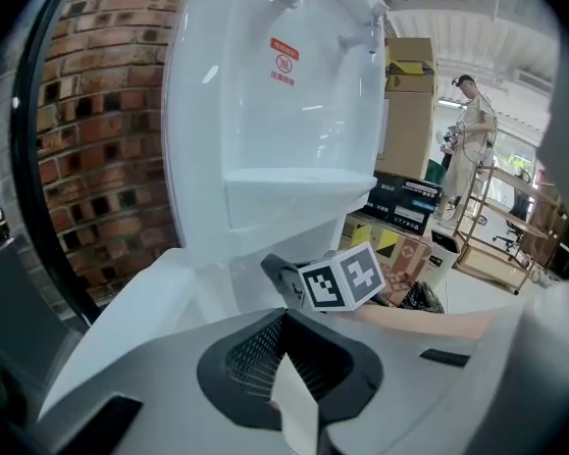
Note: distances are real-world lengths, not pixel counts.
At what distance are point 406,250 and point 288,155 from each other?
0.435 m

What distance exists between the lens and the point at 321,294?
16.7 cm

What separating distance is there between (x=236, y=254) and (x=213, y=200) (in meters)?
0.043

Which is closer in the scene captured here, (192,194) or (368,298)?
(192,194)

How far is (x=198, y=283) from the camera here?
4.11 inches

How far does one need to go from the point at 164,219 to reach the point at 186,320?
15.34 inches

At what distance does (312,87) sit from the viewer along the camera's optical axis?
131mm

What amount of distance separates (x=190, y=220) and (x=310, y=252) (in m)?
0.321

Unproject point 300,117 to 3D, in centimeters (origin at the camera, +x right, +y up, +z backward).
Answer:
(1.6, 11.2, -13.7)

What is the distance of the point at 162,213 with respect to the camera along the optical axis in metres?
0.353

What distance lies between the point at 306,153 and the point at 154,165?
37.8cm

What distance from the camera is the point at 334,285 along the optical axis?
157 mm

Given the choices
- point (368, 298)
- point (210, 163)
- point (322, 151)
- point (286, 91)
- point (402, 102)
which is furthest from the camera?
point (402, 102)

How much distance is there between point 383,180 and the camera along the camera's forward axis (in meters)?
0.417

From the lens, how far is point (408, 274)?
1.233 ft

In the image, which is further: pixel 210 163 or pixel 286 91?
pixel 286 91

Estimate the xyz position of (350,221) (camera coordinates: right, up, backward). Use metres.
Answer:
(0.218, 0.019, -0.484)

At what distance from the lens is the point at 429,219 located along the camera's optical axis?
349 mm

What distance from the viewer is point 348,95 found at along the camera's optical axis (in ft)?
0.569

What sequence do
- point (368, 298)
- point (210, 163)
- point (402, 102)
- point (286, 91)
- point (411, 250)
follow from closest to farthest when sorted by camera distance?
1. point (210, 163)
2. point (286, 91)
3. point (368, 298)
4. point (402, 102)
5. point (411, 250)

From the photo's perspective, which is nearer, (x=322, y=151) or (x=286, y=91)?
(x=286, y=91)

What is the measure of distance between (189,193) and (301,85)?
14.9 cm

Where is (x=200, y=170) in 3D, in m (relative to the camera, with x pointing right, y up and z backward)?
(-0.046, 0.031, -0.075)
